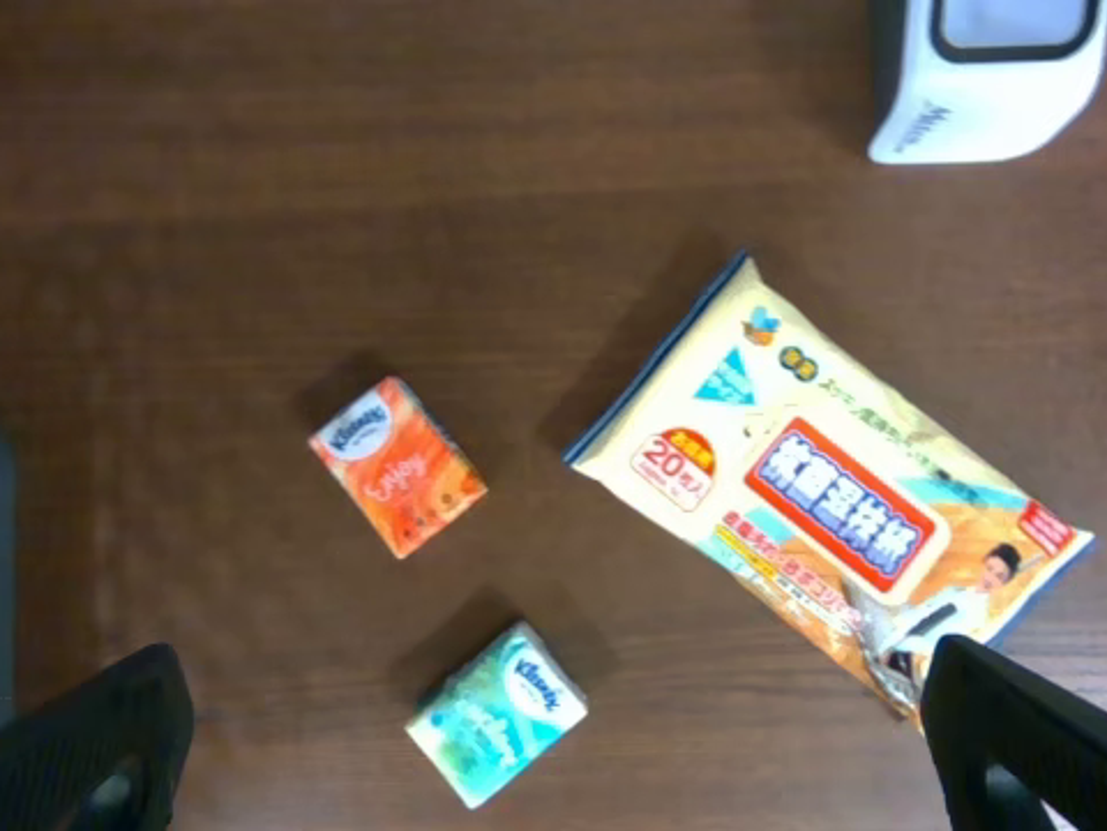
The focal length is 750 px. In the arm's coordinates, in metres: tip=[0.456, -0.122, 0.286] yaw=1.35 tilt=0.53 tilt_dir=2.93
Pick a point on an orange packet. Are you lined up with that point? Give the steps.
Orange packet: at (400, 465)
Where the gripper would land: (564, 521)
Error right in the picture ≈ -0.080 m
Error up in the picture ≈ 0.028 m
Picture right, in the arm's axes = (cos(yaw), sin(yaw)) = (cos(1.35), sin(1.35)) = (0.219, 0.976)
Picture up, in the arm's axes = (-sin(yaw), cos(yaw)) = (-0.976, 0.219)
Move = error right × picture right + error up × picture up = -0.080 × (0.219, 0.976) + 0.028 × (-0.976, 0.219) = (-0.045, -0.072) m
Goal = tip + move = (0.456, -0.122) + (-0.045, -0.072) = (0.411, -0.194) m
Length of the move = √((-0.045)² + (-0.072)²) = 0.085 m
Lined up (within 0.02 m)? 0.085 ≥ 0.02, so no
